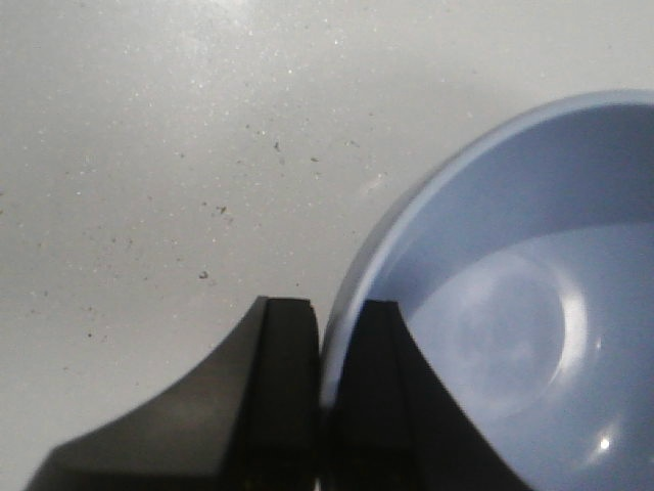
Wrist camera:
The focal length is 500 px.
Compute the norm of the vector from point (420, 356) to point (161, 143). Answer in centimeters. 11.4 centimeters
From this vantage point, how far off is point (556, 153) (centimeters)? 13.3 centimeters
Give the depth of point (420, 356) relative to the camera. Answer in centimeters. 9.4 centimeters
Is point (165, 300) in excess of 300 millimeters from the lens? Nope
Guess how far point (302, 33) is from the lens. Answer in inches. 6.6 inches
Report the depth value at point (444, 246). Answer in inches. 5.8 inches
